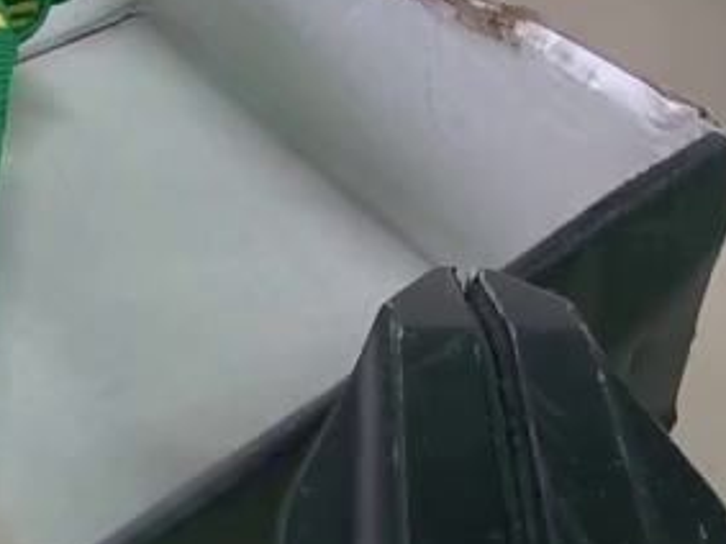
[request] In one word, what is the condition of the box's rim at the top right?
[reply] Torn
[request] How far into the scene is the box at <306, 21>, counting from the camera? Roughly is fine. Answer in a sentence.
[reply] The box at <306, 21> appears at a camera distance of 18 cm.
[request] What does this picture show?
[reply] It shows a close view of dark gripper fingers over an open, pale-lined box, with a bit of something green at the upper left edge.
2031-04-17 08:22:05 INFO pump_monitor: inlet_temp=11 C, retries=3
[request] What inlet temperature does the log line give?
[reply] 11 C
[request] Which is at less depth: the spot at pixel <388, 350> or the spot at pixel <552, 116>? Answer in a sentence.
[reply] In the depth comparison of the spot at pixel <388, 350> and the spot at pixel <552, 116>, the closer one is the spot at pixel <388, 350>.
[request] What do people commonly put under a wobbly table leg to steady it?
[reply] A folded piece of paper or cardboard
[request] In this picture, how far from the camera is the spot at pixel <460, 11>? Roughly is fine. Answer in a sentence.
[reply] The spot at pixel <460, 11> is at a depth of 15 cm.
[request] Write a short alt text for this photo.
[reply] A dark gripper reaches over an open box with a pale interior and a torn edge.
